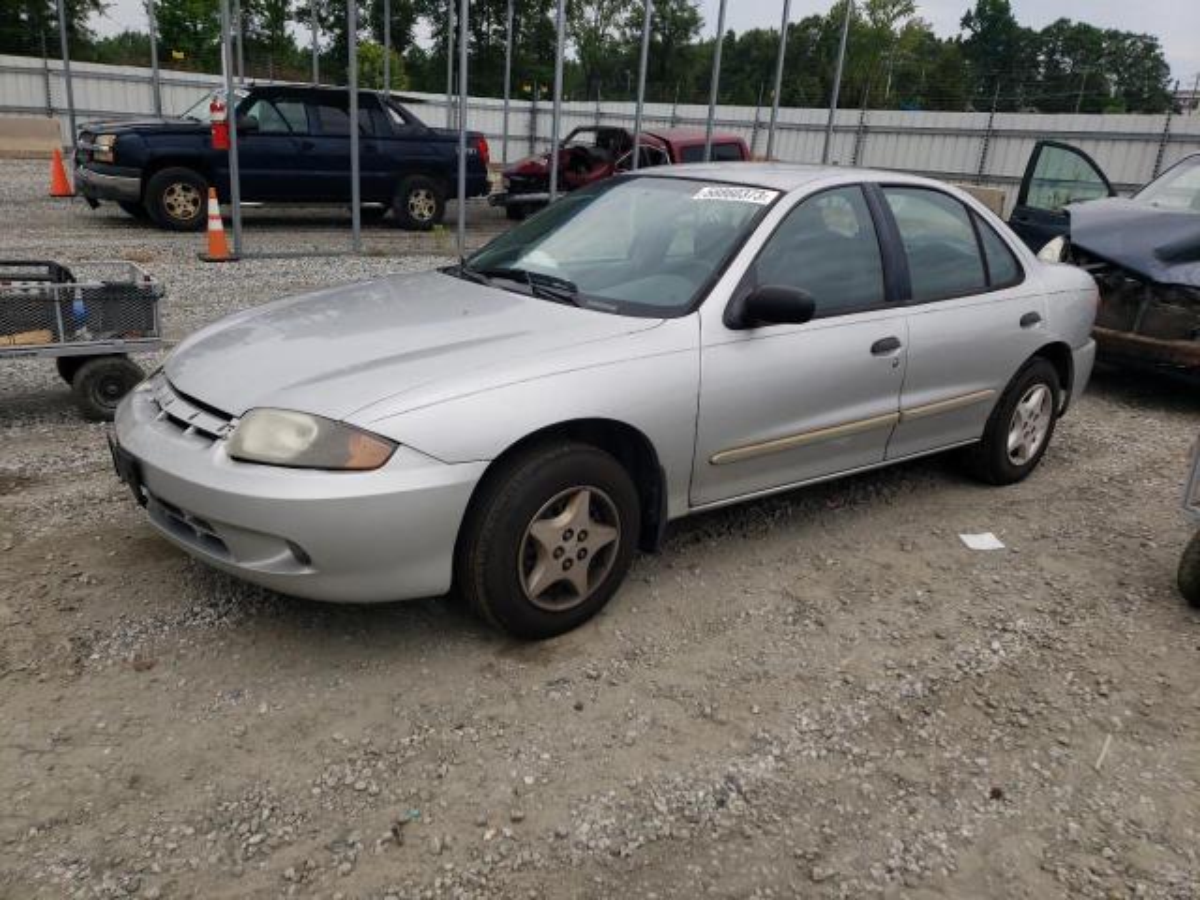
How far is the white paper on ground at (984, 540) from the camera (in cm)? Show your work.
Edge pixels: (961, 541), (1002, 542)
Physical size ≈ 18.6 cm
Size in pixels = √((1002 - 961)² + (542 - 541)²) = 41 px
Focal length ≈ 970 px
Distance = focal length · physical size / size in pixels = 970 · 18.6 / 41 = 440.0 cm
